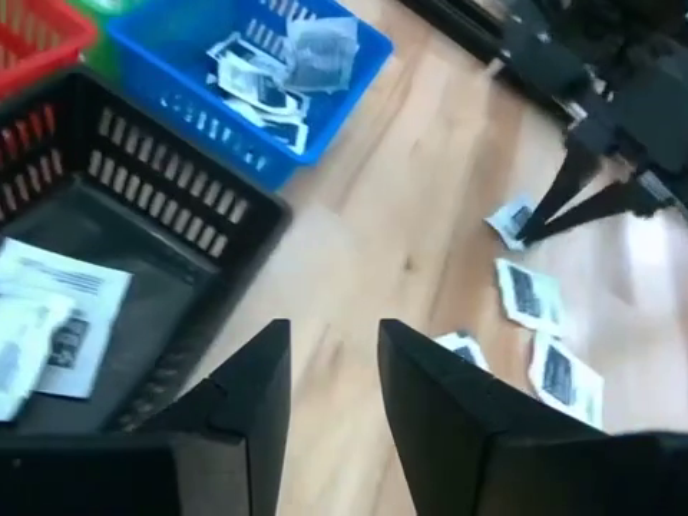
Your fingertips get to the small white packet at column 568, row 384 if you move the hand 0.160 meters right, 0.115 meters down and 0.149 meters forward.
Right now, the blue bin at column 166, row 33 is 0.215 meters from the gripper tips.
